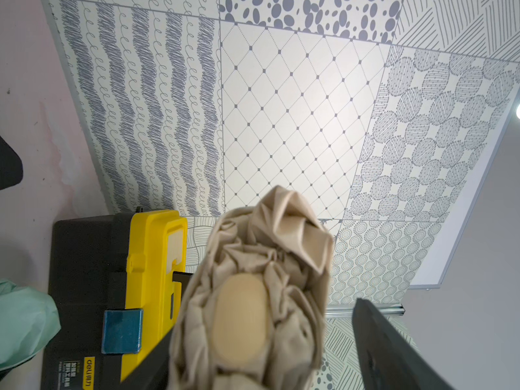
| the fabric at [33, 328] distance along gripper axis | 99 mm |
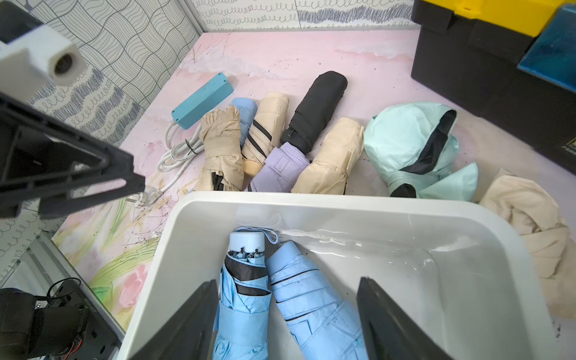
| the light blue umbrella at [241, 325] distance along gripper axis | 72 mm |
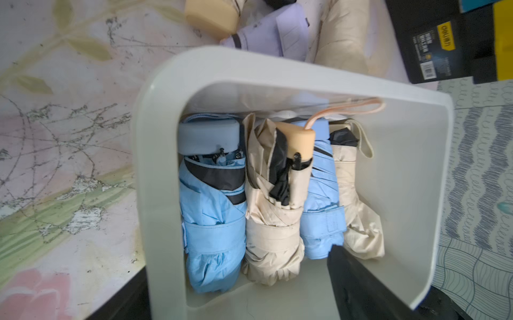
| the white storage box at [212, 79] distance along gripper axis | 8 mm |
